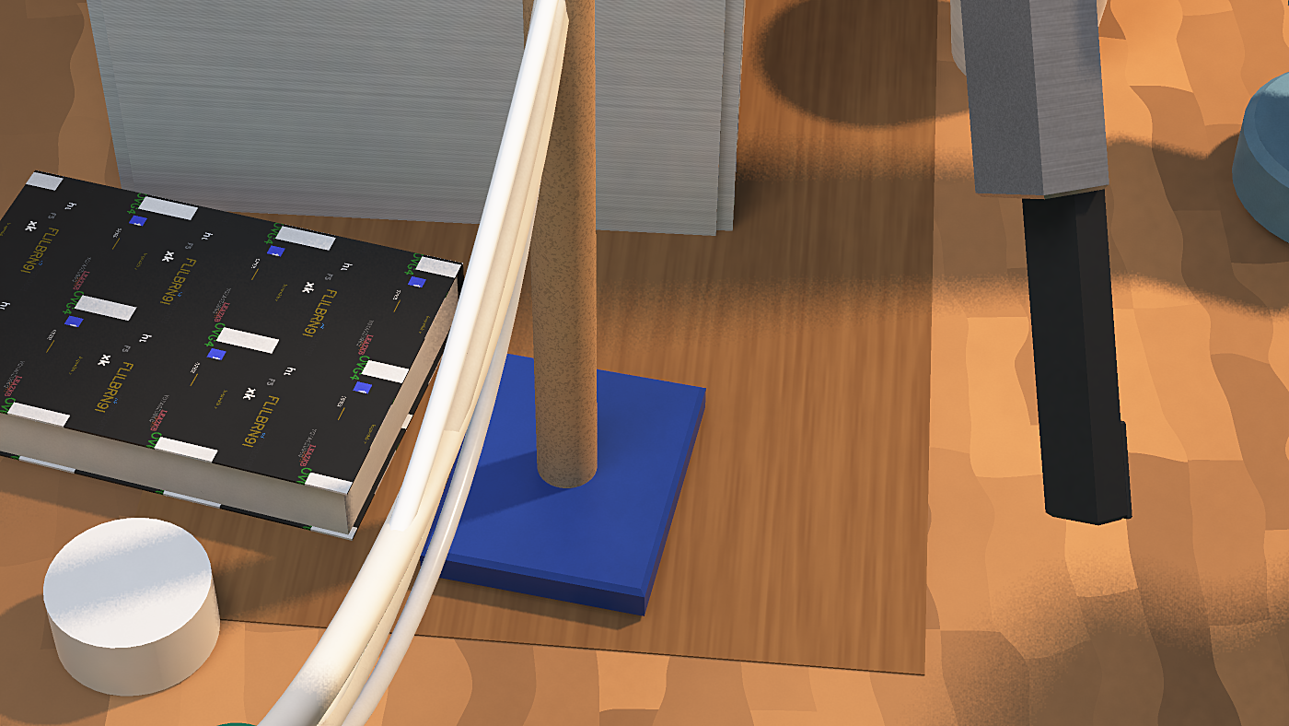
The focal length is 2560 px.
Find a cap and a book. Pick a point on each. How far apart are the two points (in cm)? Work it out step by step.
Cap: pixel (132, 606), depth ~ 89.9 cm
Book: pixel (212, 351), depth ~ 98.7 cm
Gap in the image plane ~ 9.1 cm
Depth gap = 98.7 - 89.9 = 8.8 cm
Straight-line distance = sqrt(gap in the image plane**2 + depth gap**2) = sqrt(9.1**2 + 8.8**2) = 12.7 cm
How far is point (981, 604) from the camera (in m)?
0.94
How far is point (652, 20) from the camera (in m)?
0.99
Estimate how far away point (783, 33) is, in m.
1.17
